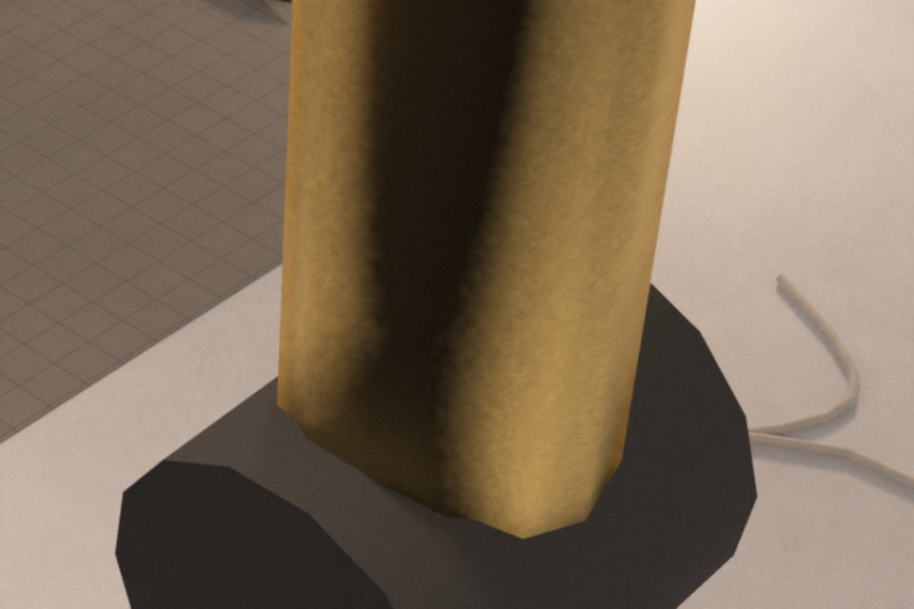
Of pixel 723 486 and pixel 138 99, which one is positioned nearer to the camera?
pixel 723 486

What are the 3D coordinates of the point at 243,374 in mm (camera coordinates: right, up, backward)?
(-64, -21, -817)

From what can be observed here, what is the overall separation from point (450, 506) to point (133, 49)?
475 mm

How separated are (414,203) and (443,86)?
27 millimetres

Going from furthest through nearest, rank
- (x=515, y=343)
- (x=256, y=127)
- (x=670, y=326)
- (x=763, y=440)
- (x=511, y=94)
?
(x=256, y=127) > (x=763, y=440) > (x=670, y=326) > (x=515, y=343) > (x=511, y=94)

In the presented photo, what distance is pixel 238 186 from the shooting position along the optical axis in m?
0.892

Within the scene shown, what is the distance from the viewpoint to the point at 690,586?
0.577 meters

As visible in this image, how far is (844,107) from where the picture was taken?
92.7 centimetres

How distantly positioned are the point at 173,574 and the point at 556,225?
129mm

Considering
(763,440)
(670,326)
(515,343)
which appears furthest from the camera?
(763,440)

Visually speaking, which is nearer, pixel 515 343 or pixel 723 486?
pixel 515 343

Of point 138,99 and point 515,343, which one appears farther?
point 138,99

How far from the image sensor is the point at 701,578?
0.580m

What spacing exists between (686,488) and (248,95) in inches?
16.22

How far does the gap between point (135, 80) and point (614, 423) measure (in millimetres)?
450

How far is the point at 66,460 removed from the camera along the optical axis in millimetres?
787

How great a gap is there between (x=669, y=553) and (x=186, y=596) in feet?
0.326

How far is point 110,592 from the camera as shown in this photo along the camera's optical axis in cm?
74.4

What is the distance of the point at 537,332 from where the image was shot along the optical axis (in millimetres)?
488

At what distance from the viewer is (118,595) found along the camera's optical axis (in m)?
0.743

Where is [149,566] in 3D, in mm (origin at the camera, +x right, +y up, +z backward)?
(-63, -54, -557)

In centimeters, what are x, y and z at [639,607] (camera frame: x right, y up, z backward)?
(3.7, -6.2, -55.3)

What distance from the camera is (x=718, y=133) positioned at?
91.5 centimetres
